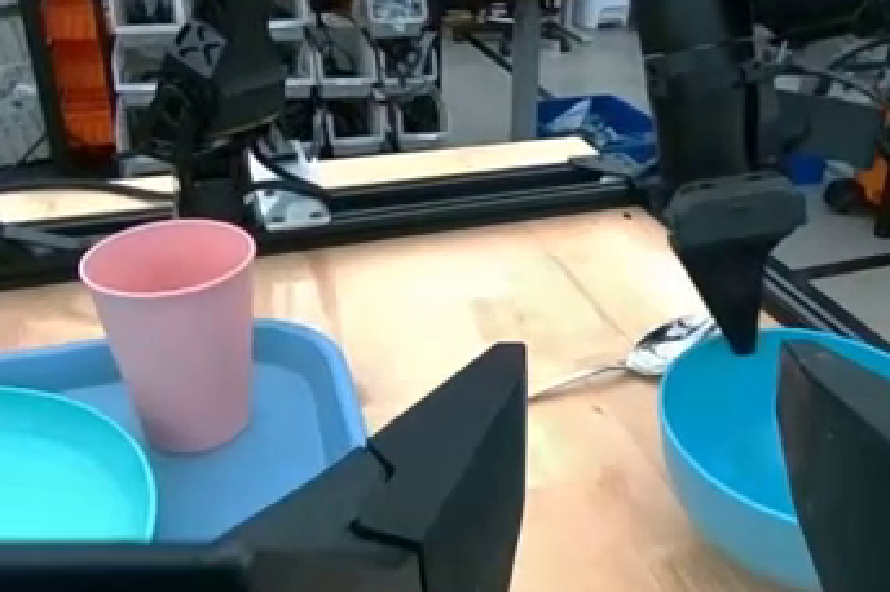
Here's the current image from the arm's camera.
Question: Is the pixel column number of the cup lower than that of the image's centre column?
(A) no
(B) yes
Answer: (B)

Question: If the cup were pushed to the right in the image, would it end up nearer the photo's centre?
(A) yes
(B) no
Answer: (A)

